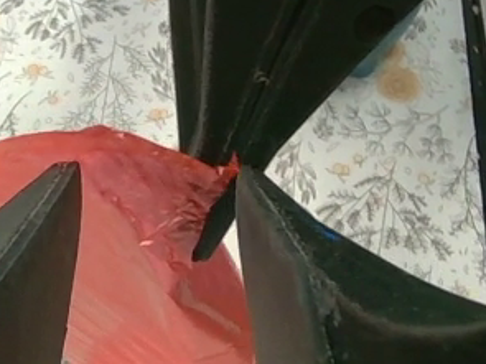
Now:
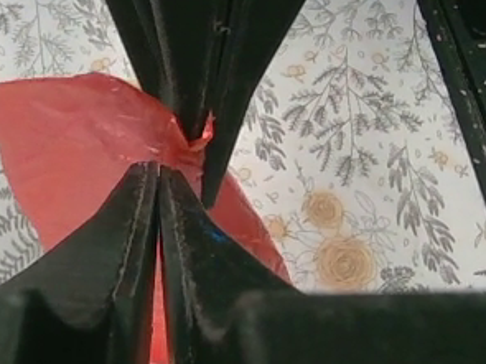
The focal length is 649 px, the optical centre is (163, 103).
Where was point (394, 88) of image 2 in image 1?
[432, 211]
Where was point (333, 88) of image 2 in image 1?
[373, 196]
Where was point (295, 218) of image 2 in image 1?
hidden
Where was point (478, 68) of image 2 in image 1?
out of view
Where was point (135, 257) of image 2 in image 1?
on the gripper
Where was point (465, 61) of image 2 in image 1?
out of view
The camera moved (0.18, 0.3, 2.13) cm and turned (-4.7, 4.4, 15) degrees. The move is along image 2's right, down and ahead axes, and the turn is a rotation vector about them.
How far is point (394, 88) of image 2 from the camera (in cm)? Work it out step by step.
Same point in image 1: (432, 211)
Lens distortion: small
Corrected for the turn = (432, 211) rotated by (4.7, -4.4, -15) degrees = (386, 91)
Disparity in x = 386 - 394 = -8 px, too small to triangulate
Estimated depth: about 51.4 cm
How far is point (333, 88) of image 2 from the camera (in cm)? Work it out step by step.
Same point in image 1: (373, 196)
Lens distortion: small
Corrected for the turn = (373, 196) rotated by (4.7, -4.4, -15) degrees = (328, 92)
Disparity in x = 328 - 333 = -5 px, too small to triangulate
Estimated depth: about 52.1 cm
